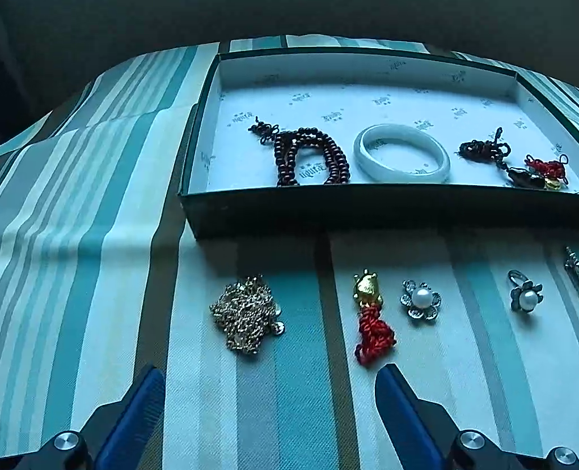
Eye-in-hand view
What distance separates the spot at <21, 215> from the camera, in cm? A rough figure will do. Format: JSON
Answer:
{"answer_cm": 22}
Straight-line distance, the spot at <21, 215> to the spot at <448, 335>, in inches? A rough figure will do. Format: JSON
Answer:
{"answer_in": 12}
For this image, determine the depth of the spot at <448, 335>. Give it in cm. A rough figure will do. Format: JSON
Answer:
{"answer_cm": 15}
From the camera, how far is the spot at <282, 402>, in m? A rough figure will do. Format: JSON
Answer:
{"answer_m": 0.13}
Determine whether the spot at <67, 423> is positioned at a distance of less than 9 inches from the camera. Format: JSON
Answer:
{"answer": true}
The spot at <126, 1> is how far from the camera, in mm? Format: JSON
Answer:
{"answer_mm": 564}
